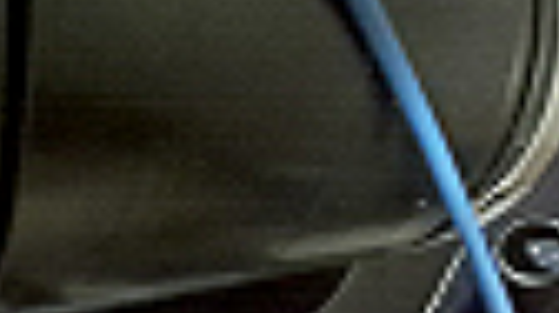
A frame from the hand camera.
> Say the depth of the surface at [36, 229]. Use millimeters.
Approx. 83 mm.
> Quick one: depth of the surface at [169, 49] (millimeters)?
Approx. 83 mm.
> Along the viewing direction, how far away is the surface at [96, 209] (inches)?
Approx. 3.4 in.
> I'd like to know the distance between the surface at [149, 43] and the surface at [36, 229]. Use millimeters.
Approx. 32 mm.
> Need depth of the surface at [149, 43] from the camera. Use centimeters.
Approx. 8.1 cm.
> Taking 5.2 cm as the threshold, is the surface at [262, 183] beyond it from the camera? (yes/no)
Yes.
